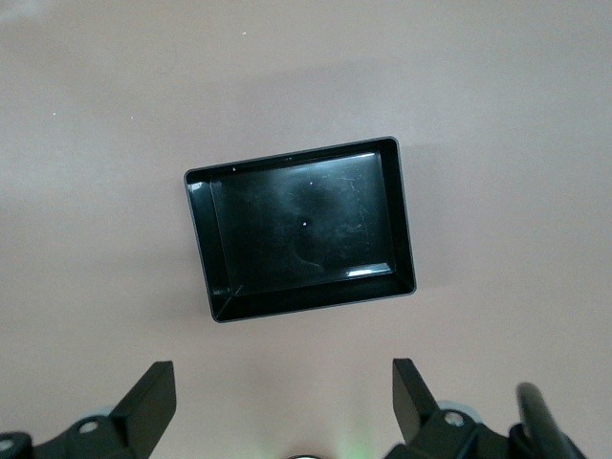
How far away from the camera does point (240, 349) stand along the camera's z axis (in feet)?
2.287

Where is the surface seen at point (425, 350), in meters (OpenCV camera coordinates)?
(0.217, 0.222, 0.685)

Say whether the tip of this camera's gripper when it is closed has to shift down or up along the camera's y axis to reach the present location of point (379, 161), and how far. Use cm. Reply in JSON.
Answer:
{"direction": "up", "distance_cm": 18.0}

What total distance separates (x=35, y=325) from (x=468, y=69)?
0.913 meters

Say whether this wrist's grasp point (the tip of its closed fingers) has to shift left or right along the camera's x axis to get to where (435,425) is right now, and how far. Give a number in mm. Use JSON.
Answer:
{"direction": "right", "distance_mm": 47}

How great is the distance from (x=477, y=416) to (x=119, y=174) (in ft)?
2.638

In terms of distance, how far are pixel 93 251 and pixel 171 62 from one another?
0.367 m

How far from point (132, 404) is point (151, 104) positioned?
627mm

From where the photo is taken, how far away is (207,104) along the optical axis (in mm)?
634

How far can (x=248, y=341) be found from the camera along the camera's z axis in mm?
694

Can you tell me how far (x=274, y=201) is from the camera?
2.144ft

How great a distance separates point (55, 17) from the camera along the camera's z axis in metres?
0.622

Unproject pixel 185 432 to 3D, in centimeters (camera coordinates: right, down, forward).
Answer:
(-24.4, 39.9, 72.6)

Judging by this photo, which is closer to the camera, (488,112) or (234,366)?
(488,112)

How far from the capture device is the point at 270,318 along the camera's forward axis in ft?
2.253

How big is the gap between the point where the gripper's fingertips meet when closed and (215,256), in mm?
488

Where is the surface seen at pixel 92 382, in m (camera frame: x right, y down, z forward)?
(-0.422, 0.295, 0.716)

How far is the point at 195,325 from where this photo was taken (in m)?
0.693

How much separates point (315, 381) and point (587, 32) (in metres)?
0.759

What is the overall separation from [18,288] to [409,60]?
2.691 feet

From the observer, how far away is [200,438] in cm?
72.7

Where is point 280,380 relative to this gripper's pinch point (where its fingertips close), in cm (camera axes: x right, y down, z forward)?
(-4.2, 22.5, 54.0)

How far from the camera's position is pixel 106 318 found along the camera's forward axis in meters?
0.696

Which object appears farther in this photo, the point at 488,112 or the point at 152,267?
the point at 152,267

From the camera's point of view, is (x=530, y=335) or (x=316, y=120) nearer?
(x=316, y=120)
